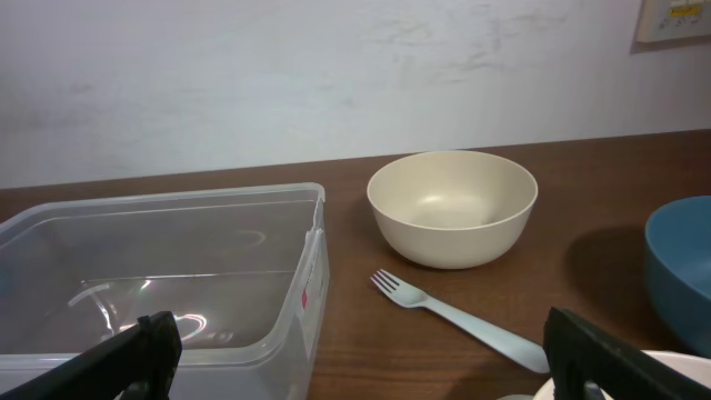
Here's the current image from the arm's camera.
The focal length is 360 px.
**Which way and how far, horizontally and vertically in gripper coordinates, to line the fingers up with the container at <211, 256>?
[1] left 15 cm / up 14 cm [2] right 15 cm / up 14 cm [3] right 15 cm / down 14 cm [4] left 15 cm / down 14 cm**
4

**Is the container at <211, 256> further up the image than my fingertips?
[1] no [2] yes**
2

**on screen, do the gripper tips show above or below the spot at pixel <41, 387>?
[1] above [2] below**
1

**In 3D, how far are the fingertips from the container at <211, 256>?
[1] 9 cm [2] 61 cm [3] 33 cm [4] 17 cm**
3

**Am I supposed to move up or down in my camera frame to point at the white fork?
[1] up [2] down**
2

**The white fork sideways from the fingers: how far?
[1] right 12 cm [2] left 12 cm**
1

